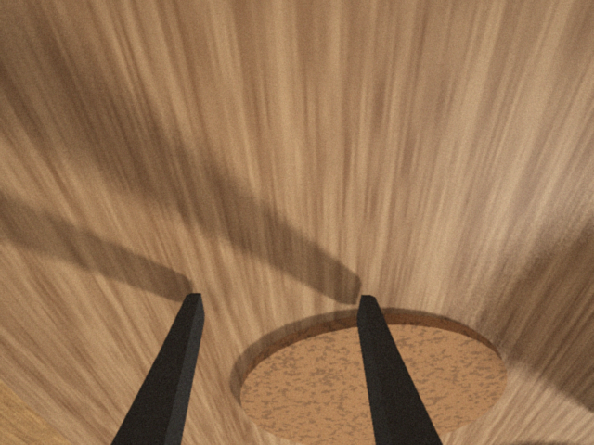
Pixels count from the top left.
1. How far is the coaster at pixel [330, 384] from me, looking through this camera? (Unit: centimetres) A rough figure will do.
14 cm.
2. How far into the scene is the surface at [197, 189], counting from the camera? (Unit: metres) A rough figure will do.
0.09 m.
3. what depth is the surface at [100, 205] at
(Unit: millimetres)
92 mm.
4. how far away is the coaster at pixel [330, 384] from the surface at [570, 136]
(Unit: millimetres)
106 mm.
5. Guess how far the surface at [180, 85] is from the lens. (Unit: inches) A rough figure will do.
3 in.
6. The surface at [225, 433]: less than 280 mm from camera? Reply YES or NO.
YES.
